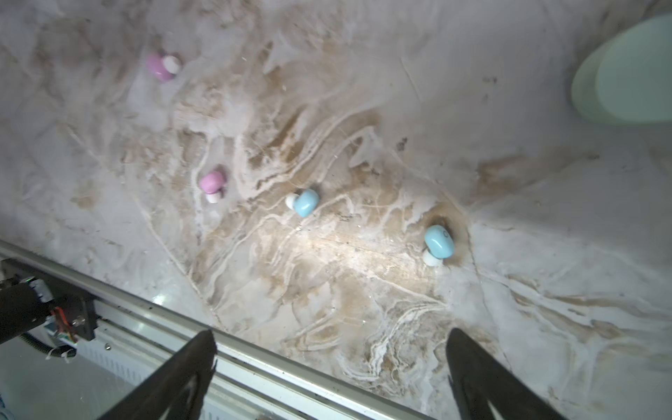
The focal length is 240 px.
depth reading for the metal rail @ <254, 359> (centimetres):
24.6
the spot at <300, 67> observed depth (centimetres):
17.1
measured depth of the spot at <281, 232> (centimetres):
20.5
